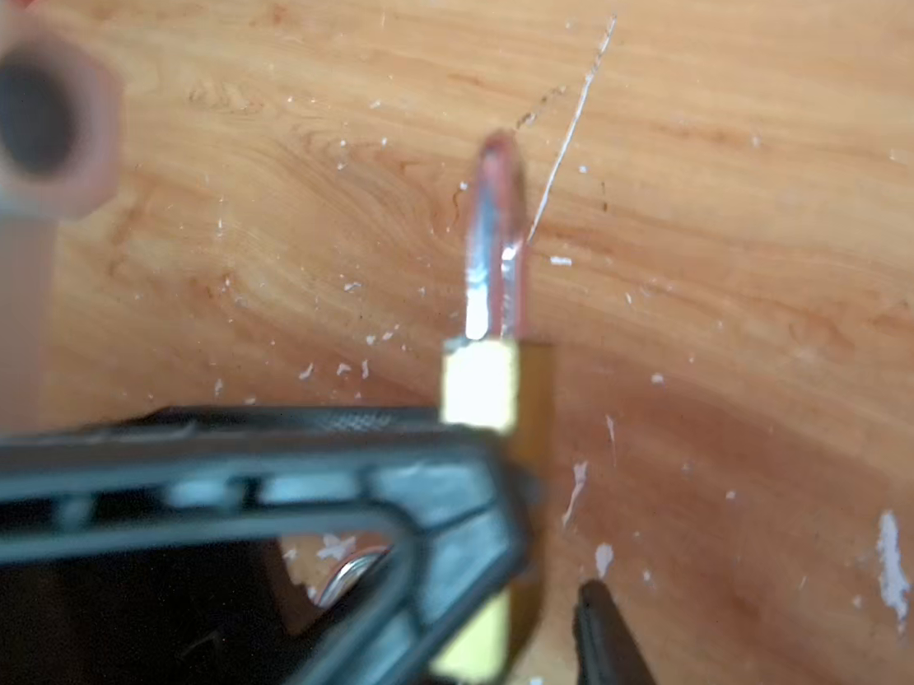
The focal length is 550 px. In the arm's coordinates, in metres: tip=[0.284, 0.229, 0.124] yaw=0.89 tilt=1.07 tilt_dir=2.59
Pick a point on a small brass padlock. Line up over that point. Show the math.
Small brass padlock: at (492, 375)
Spot straight below the gripper: (513, 611)
Offset right in the image ≈ 0.007 m, ignoring height (the point only appears left of the landing spot because of the viewpoint)
Offset up in the image ≈ 0.022 m
Image right, in the arm's axes = (cos(yaw), sin(yaw)) = (cos(0.89), sin(0.89)) = (0.629, 0.777)
Image up, in the arm's axes = (-sin(yaw), cos(yaw)) = (-0.777, 0.629)
Move = offset right · image right + offset up · image up = 0.007 · (0.629, 0.777) + 0.022 · (-0.777, 0.629) = (-0.013, 0.019) m
Target = tip + move = (0.284, 0.229) + (-0.013, 0.019) = (0.271, 0.248) m
Distance to move = √((-0.013)² + 0.019²) = 0.023 m
Lined up before the move (within 0.02 m)? 0.023 ≥ 0.02, so no
